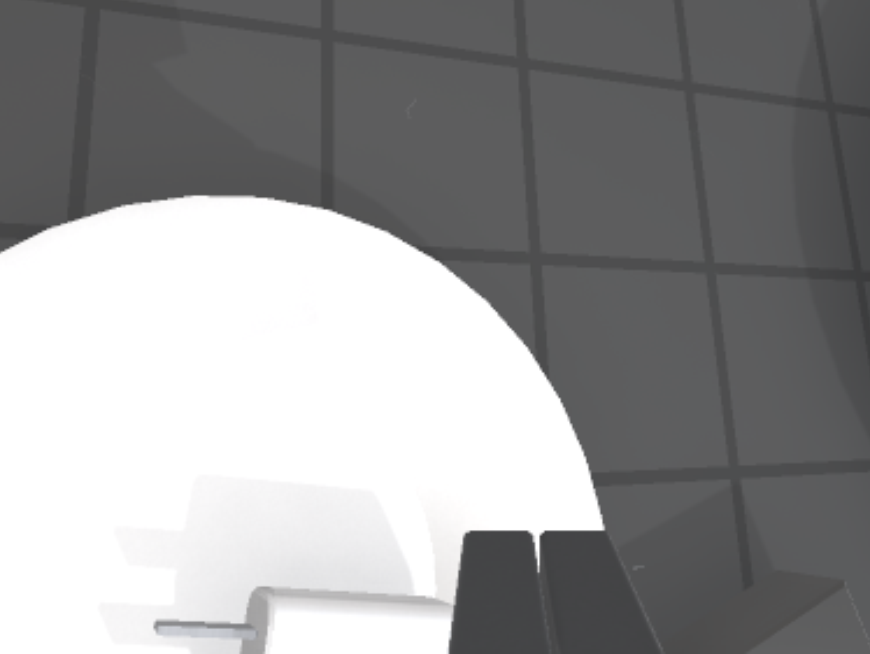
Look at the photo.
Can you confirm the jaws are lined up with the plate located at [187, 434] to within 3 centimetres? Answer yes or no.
No
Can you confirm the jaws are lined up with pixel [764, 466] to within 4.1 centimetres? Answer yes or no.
No
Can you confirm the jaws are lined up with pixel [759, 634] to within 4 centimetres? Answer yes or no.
No
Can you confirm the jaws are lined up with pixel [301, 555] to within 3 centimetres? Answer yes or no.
No
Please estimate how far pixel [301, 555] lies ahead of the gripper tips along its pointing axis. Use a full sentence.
Ignoring sideways offset, pixel [301, 555] is ahead of the fingertips along the tool axis by 4.8 centimetres.
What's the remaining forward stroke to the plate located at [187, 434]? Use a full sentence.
Depth-wise, along the approach, the plate located at [187, 434] lies in front of the fingers by 5.1 centimetres.
